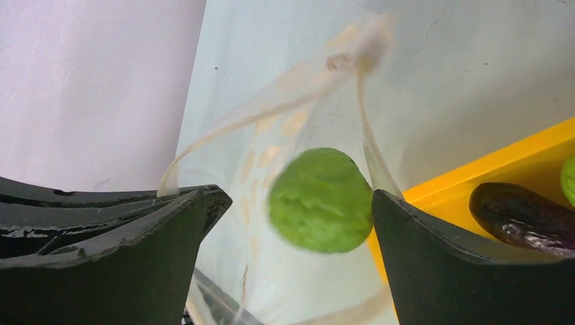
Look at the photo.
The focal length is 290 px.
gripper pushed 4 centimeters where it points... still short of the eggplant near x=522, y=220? no
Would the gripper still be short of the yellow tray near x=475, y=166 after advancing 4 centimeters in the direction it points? yes
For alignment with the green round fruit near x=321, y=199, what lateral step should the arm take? right by 1.6 centimeters
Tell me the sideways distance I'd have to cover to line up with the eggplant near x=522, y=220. right by 16.7 centimeters
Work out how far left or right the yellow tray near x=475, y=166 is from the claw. right by 13.6 centimeters
